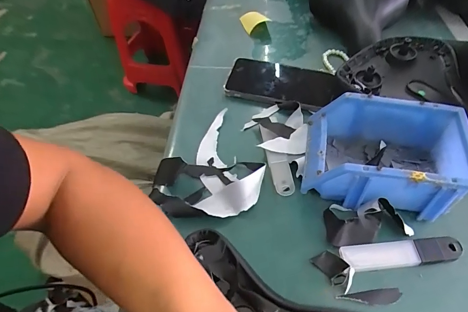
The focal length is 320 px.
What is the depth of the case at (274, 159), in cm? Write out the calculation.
Edge pixels: (267, 129), (285, 196)
Physical size ≈ 8.9 cm
Size in pixels = √((285 − 267)² + (196 − 129)²) = 69 px
Depth = focal length × physical size / size in pixels = 320 × 8.9 / 69 = 41.3 cm
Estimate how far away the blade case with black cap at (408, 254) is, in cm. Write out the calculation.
Edge pixels: (342, 259), (462, 247)
Physical size ≈ 12.7 cm
Size in pixels = √((462 − 342)² + (259 − 247)²) = 121 px
Depth = focal length × physical size / size in pixels = 320 × 12.7 / 121 = 33.6 cm
